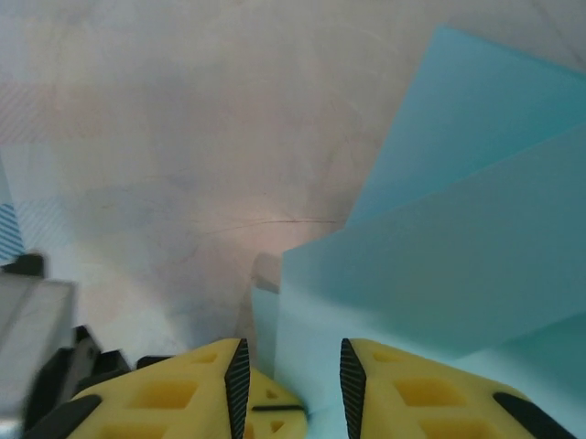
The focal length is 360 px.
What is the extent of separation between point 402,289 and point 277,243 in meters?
0.055

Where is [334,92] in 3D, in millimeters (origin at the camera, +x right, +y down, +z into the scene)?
(14, -39, 110)

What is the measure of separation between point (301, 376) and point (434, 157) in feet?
0.346

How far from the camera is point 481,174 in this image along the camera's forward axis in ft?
0.285

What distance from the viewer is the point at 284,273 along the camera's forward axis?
0.141 meters

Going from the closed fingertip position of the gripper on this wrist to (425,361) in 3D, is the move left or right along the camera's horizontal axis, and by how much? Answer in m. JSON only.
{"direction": "right", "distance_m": 0.027}

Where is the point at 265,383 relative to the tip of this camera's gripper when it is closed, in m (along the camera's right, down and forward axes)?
(-0.011, 0.035, 0.061)

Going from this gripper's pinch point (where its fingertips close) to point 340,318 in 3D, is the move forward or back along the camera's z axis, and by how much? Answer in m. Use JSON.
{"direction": "forward", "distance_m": 0.033}

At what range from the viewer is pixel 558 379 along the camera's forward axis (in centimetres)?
8.6

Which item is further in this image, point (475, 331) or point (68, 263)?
point (68, 263)

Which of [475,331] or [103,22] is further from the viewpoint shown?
[103,22]

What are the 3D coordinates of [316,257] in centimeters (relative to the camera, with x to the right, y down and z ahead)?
(1.0, 1.3, 12.7)

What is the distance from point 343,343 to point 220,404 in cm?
3.4

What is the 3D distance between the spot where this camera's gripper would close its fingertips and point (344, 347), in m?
0.015

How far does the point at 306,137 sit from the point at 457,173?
0.166 ft

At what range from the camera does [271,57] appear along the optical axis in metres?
0.124

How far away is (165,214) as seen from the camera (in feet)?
0.663

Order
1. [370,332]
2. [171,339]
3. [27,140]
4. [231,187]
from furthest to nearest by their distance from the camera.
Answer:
1. [27,140]
2. [171,339]
3. [231,187]
4. [370,332]

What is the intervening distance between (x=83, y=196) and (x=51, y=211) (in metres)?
0.118

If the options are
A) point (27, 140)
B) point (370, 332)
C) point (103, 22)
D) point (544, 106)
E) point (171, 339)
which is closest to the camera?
point (544, 106)

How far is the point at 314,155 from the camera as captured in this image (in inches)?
4.75

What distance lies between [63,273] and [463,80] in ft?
1.458

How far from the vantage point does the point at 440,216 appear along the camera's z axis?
0.095m

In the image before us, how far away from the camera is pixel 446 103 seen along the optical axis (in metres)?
0.089

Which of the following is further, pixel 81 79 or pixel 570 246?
pixel 81 79

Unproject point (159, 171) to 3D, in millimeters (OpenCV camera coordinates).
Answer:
(-70, -27, 195)

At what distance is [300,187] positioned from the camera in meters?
0.128
